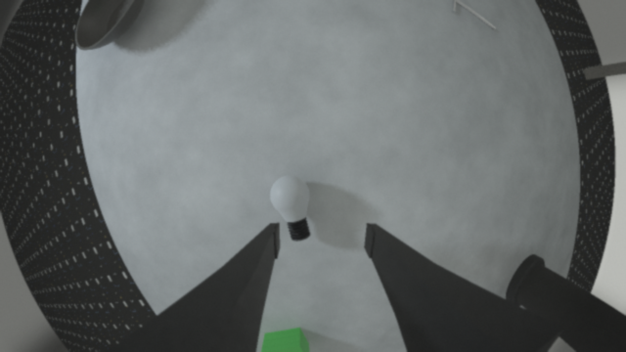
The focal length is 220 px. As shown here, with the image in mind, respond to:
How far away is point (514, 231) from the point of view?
207mm

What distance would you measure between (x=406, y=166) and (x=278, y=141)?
0.115 m

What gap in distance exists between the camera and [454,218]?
19.8cm

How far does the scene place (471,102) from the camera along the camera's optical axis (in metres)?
0.184

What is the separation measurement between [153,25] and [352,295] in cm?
36.1

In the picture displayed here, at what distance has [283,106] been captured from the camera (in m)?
0.179

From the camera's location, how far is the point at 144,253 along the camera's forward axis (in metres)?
0.191

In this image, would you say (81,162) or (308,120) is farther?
(81,162)

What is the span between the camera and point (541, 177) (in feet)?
0.656

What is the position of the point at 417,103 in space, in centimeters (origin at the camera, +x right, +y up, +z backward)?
(9.5, 6.7, -18.3)

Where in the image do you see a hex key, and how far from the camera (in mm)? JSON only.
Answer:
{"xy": [471, 11], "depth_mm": 166}

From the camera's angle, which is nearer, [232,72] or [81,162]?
[232,72]

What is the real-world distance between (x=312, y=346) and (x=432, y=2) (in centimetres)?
41.8

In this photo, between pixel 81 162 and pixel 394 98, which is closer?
pixel 394 98

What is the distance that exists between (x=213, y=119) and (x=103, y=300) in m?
1.920

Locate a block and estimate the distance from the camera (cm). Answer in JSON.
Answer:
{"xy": [286, 341], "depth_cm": 18.8}

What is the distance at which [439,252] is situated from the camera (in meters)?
0.203

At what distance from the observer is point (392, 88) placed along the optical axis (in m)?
0.180

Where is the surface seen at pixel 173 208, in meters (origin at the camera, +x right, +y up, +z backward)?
(-0.135, -0.032, -0.186)

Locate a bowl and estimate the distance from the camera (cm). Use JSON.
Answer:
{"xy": [114, 31], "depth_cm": 12.7}

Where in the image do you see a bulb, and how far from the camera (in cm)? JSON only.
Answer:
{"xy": [292, 204], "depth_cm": 15.9}
